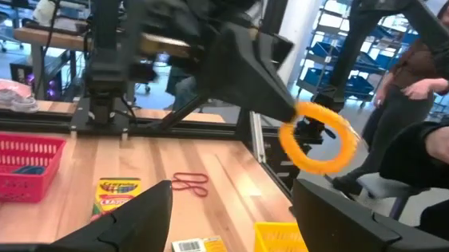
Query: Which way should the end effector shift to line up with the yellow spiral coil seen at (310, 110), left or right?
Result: It's right for the yellow spiral coil seen at (310, 110).
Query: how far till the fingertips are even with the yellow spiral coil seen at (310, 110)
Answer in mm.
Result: Roughly 87 mm.
